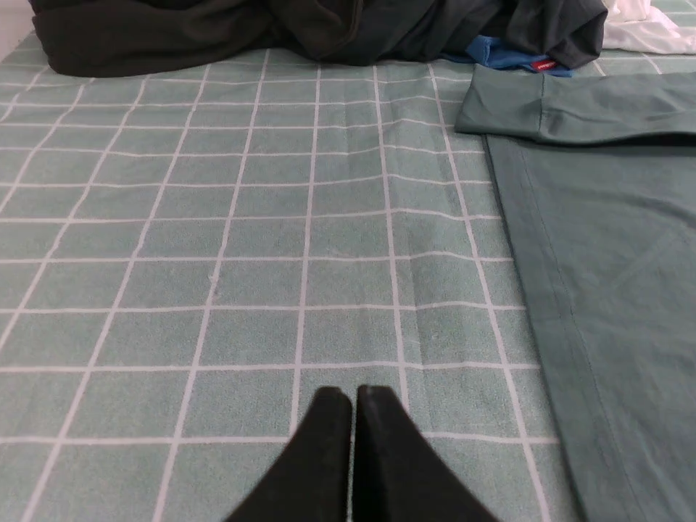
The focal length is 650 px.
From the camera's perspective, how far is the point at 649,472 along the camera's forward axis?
257 mm

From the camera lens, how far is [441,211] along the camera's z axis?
39.7 cm

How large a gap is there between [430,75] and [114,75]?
0.270 meters

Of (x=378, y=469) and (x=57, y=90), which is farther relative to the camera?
(x=57, y=90)

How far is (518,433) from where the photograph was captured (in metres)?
0.272

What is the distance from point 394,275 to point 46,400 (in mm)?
179

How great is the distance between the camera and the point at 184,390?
291 mm

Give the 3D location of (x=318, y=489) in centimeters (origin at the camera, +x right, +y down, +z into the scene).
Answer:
(-0.4, 2.8, 8.0)

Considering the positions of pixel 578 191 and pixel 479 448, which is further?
pixel 578 191

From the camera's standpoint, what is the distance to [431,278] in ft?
1.142

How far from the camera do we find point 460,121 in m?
0.473

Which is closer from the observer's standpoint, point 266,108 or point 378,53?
point 266,108

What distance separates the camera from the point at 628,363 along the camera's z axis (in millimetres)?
301

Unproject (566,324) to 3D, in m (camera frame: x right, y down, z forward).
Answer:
(0.106, 0.031, 0.320)

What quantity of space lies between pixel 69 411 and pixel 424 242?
20.2 cm

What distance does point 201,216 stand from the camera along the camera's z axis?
1.304 ft

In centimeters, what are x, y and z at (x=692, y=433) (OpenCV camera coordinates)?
(14.2, 7.1, 27.2)

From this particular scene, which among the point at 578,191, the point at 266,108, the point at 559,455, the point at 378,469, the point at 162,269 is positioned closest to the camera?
the point at 378,469

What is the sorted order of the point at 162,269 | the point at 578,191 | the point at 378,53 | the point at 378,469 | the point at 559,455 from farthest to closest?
the point at 378,53 → the point at 578,191 → the point at 162,269 → the point at 559,455 → the point at 378,469

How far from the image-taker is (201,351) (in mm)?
309

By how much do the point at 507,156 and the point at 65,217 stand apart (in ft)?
0.941

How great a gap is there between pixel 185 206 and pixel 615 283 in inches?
9.93

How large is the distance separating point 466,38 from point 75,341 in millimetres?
408
